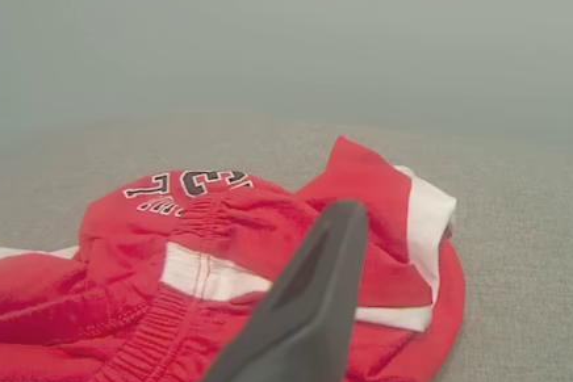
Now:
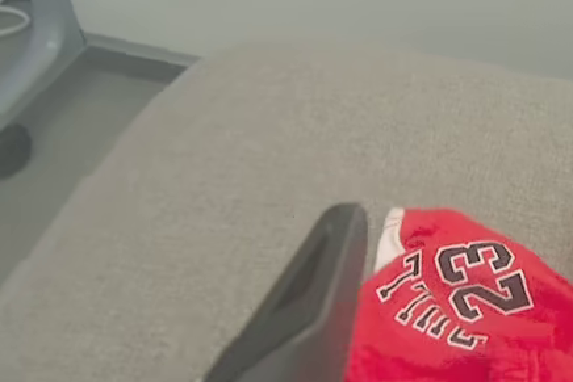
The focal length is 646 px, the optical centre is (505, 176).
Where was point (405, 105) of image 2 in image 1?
[201, 132]
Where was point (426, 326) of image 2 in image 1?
[160, 208]
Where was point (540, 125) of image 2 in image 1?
[313, 136]
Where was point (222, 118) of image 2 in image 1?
[43, 149]
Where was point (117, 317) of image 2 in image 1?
out of view
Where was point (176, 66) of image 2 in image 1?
hidden
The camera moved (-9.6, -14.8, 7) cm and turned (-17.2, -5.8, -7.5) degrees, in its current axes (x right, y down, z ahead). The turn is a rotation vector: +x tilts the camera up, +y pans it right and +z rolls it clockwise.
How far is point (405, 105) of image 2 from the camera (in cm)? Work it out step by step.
In image 1: (201, 132)
Lens distortion: small
Without the rotation = (201, 132) rotated by (17.2, 5.8, 7.5) degrees = (279, -104)
Parallax in y = -104 - 105 = -209 px
Pixels from centre = -104 - 176 = -280 px
Depth = (focal length × move down - pixels from centre × move ahead) / parallax = (646 × (-14.8) - (-280) × 7) / (-209) = (-9560.8 - (-1960)) / (-209) = -7600.8 / (-209) = 36.4 cm
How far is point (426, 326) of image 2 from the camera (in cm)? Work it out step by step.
In image 1: (160, 208)
Lens distortion: small
Without the rotation = (160, 208) rotated by (17.2, 5.8, 7.5) degrees = (240, -27)
Parallax in y = -27 - 326 = -353 px
Pixels from centre = -27 - 176 = -203 px
Depth = (focal length × move down - pixels from centre × move ahead) / parallax = (646 × (-14.8) - (-203) × 7) / (-353) = (-9560.8 - (-1421)) / (-353) = -8139.8 / (-353) = 23.1 cm
